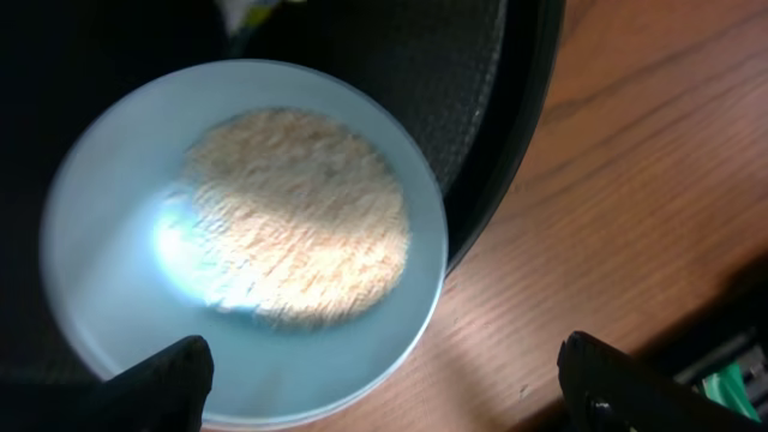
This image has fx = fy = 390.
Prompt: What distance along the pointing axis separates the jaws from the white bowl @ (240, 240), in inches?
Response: 2.5

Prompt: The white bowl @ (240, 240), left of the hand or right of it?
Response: left

